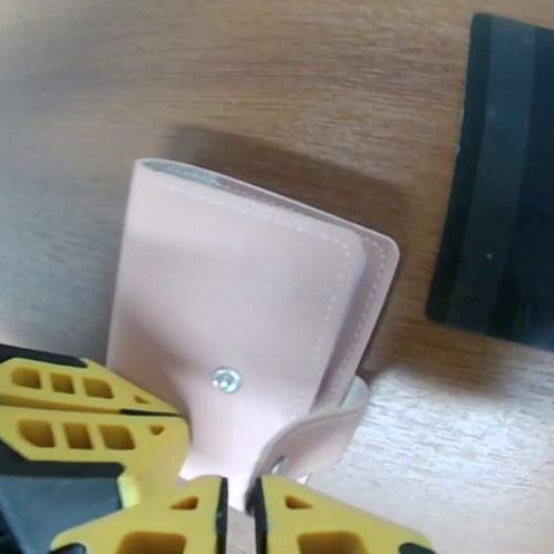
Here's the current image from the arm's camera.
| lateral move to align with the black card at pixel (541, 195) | Right by 0.07 m. |
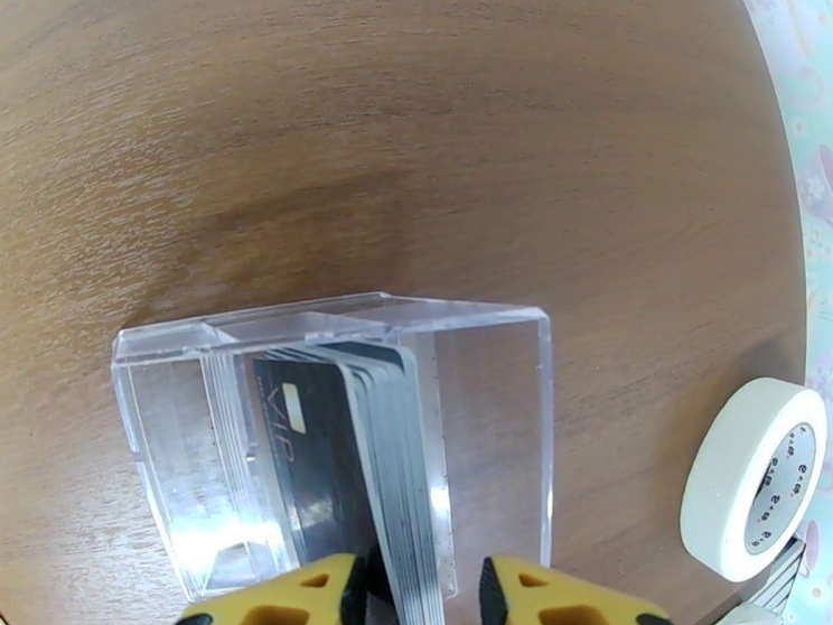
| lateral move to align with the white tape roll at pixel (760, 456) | Right by 0.15 m. |
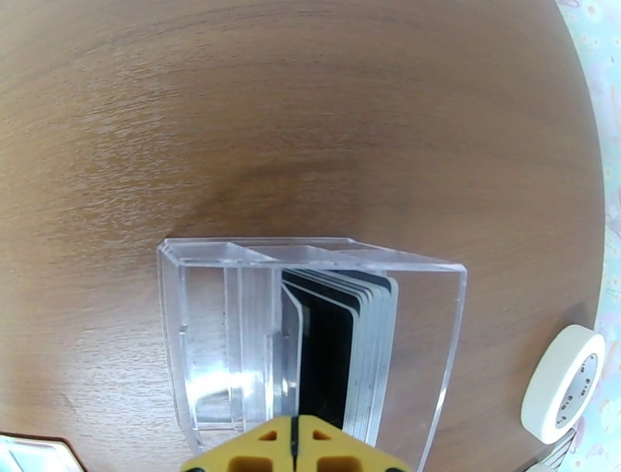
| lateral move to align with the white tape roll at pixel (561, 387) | Right by 0.22 m. |
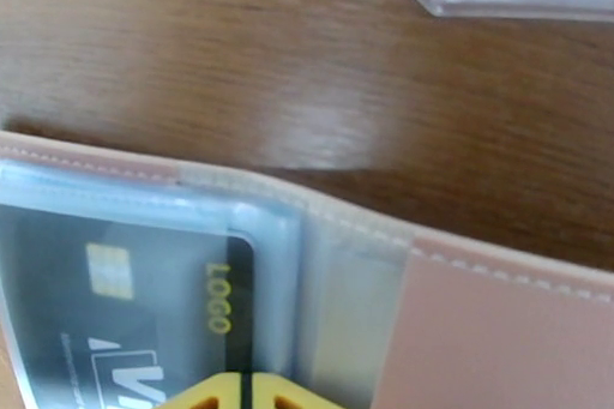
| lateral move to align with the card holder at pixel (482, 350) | Right by 0.03 m. |
